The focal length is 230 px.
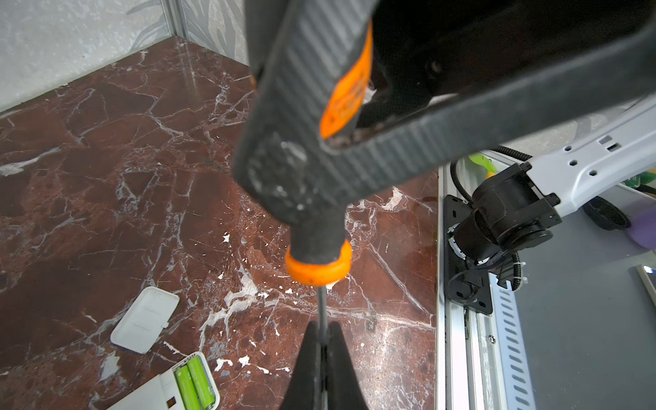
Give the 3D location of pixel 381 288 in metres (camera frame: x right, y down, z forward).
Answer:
(0.077, 0.112, 0.327)

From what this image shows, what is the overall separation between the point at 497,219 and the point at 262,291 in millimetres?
306

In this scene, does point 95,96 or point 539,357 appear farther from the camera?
point 95,96

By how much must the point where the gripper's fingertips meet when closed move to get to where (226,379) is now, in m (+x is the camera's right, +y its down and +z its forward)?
(-0.102, 0.118, 0.143)

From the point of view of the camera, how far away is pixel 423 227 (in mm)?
407

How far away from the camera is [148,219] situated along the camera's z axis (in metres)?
0.309

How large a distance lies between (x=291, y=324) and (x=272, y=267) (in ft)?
0.235

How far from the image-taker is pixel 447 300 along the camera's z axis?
34.0 cm

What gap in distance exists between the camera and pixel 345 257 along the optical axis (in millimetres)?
67

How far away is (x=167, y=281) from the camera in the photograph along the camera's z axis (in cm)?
27.4

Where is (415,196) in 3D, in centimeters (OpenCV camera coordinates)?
(17.2, -1.4, 44.6)

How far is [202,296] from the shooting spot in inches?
10.73

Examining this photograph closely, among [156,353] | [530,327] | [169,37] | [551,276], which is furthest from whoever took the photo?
[169,37]

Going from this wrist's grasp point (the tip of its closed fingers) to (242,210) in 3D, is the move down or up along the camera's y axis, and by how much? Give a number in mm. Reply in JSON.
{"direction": "up", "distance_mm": 42}

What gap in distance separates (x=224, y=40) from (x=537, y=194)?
0.726m

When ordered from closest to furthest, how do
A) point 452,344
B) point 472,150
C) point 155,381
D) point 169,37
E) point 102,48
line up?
point 472,150
point 155,381
point 452,344
point 102,48
point 169,37

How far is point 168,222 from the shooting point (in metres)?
0.312

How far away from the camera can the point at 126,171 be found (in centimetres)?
34.0

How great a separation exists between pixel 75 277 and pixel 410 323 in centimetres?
40.3

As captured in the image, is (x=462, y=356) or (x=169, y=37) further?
(x=169, y=37)

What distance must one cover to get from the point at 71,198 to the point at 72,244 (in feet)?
0.222

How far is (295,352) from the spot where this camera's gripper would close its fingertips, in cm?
20.2

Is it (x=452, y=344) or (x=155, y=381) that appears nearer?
(x=155, y=381)

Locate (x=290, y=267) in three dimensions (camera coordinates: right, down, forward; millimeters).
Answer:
(-10, 17, 66)

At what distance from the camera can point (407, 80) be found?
9.6 centimetres

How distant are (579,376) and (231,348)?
463 millimetres

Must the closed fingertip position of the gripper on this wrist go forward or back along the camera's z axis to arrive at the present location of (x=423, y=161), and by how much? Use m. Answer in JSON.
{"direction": "back", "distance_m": 0.052}
